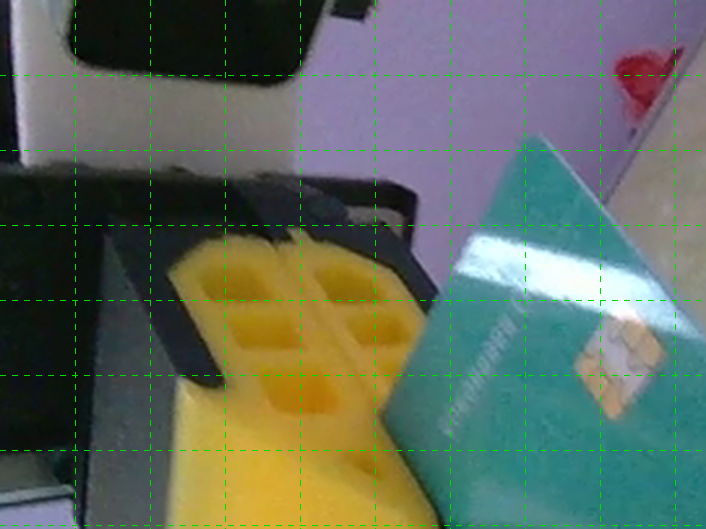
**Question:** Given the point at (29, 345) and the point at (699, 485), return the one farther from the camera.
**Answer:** The point at (29, 345).

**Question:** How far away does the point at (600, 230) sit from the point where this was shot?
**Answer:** 104 millimetres.

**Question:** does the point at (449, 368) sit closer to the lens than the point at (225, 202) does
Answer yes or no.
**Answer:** Yes.

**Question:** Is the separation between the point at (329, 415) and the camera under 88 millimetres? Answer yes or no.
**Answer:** No.

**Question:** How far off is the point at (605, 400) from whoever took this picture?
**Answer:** 103 millimetres.

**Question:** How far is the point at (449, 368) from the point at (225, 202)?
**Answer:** 70 millimetres.

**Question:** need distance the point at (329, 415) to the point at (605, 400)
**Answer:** 45 millimetres.

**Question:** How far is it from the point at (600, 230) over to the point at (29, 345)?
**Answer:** 109 millimetres.

